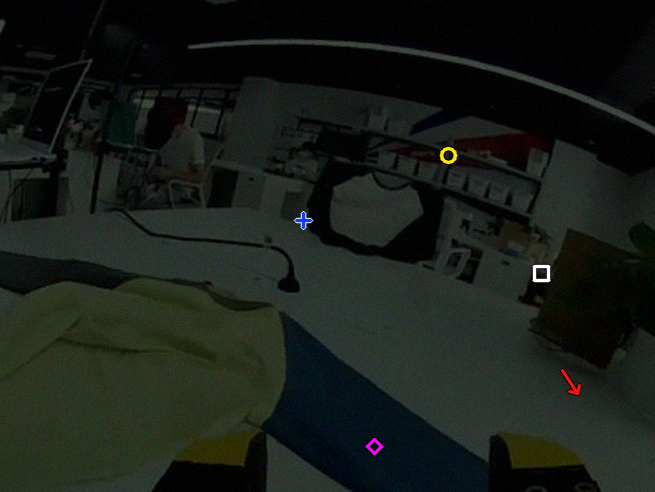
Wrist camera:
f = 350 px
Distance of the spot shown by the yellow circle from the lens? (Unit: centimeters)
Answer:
489.0 centimeters.
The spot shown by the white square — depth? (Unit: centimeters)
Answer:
246.2 centimeters.
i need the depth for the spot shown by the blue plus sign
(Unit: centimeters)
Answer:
444.5 centimeters.
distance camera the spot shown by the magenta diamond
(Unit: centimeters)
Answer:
25.0 centimeters.
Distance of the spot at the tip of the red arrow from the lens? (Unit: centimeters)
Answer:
41.2 centimeters.
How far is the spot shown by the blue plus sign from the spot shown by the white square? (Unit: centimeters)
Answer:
288.9 centimeters.
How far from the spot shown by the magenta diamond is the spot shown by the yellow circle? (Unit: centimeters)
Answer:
518.4 centimeters.
